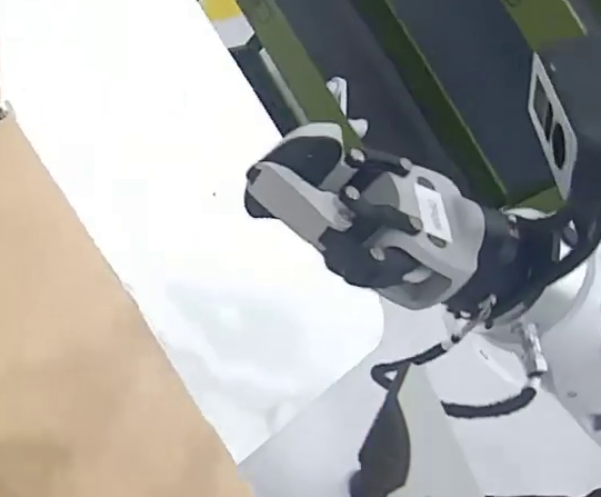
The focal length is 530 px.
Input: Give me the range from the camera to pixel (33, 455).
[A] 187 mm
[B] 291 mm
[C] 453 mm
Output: A
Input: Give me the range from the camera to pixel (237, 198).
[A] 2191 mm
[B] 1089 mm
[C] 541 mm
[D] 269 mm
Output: C
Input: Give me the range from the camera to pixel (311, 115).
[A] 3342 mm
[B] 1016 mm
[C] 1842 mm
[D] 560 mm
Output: B
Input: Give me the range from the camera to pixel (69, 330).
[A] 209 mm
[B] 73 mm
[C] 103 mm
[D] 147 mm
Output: A
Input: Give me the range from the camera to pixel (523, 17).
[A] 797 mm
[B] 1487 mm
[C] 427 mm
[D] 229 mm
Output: A
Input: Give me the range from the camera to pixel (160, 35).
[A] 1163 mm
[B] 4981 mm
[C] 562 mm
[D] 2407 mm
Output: C
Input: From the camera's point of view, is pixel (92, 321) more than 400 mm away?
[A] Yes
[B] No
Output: B
